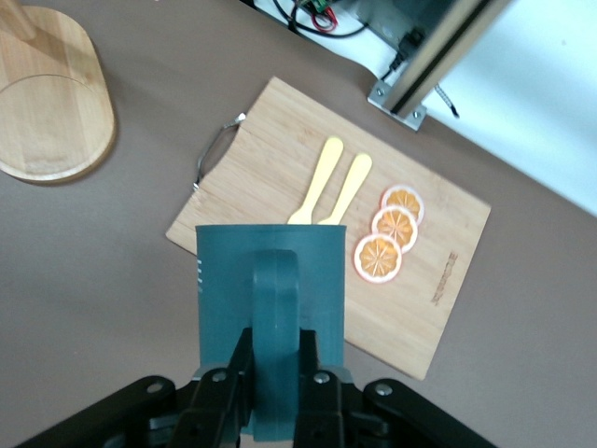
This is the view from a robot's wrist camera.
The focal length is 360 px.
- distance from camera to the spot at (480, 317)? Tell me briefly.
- The distance between the lens and the spot at (480, 317) is 45.2 centimeters.
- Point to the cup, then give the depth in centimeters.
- (270, 280), 13.4 centimeters
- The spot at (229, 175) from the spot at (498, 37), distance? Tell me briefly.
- The 3D distance between the spot at (229, 175) and the spot at (498, 37) comes to 49.5 centimeters.
